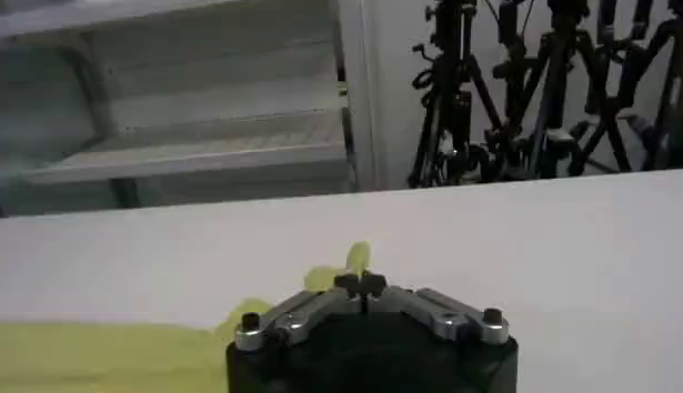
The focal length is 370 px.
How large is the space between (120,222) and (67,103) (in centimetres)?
100.2

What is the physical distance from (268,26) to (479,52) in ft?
2.220

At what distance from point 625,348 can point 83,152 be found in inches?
53.65

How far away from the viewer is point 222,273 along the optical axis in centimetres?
32.7

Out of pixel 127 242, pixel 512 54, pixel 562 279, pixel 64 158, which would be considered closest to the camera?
pixel 562 279

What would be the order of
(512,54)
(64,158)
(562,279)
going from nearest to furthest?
(562,279) → (512,54) → (64,158)

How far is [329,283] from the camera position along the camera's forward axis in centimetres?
29.5

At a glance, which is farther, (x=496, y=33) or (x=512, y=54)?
(x=496, y=33)

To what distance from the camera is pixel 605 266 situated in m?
0.267

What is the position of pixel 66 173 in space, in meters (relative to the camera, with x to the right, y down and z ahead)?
(-0.740, -0.061, 0.999)

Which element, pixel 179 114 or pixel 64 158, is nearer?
pixel 64 158

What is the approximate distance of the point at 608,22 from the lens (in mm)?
908

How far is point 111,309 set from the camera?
30.2 cm

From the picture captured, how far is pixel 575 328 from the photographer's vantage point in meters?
0.222

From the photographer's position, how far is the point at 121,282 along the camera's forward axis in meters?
0.336

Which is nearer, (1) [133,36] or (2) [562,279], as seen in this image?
(2) [562,279]

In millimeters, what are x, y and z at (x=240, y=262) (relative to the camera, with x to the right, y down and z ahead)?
(-93, 61, 340)

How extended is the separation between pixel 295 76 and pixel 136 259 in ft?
3.027

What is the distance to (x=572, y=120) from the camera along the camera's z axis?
100.5 cm

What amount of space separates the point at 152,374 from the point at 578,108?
114.6 cm

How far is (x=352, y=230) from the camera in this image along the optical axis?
0.365 metres

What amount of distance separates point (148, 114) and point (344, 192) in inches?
28.99

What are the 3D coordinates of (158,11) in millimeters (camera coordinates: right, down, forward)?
(-396, -399, 806)
